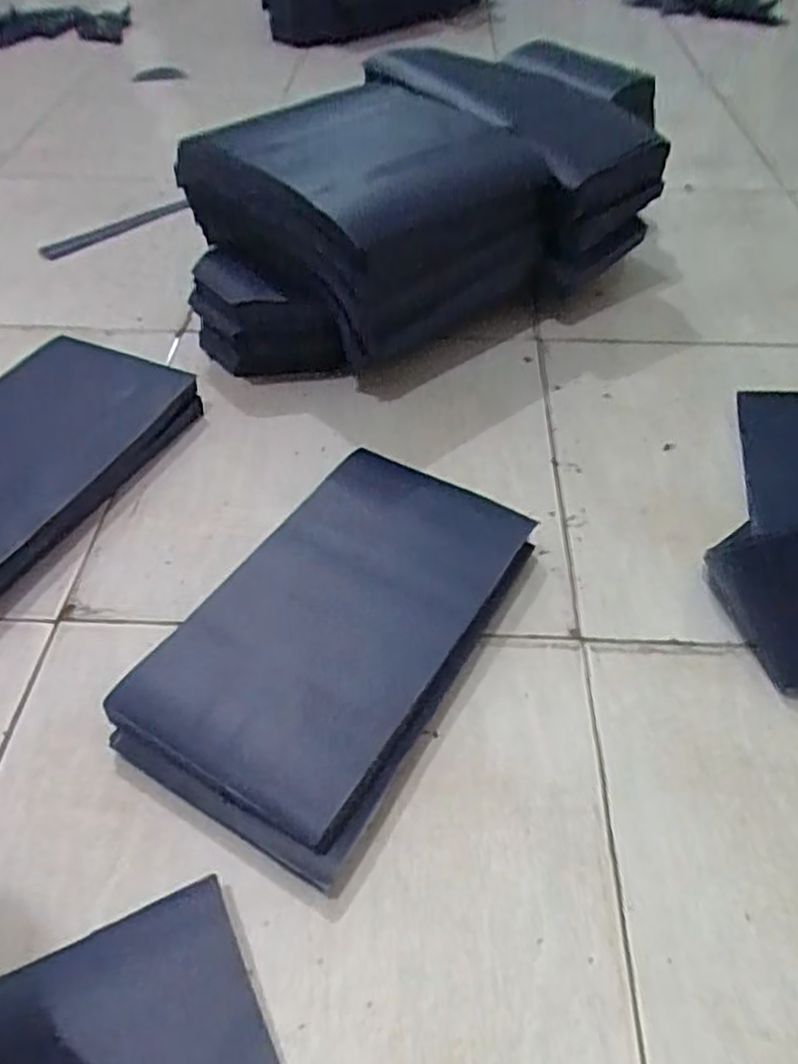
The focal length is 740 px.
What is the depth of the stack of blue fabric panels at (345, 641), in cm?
53.9
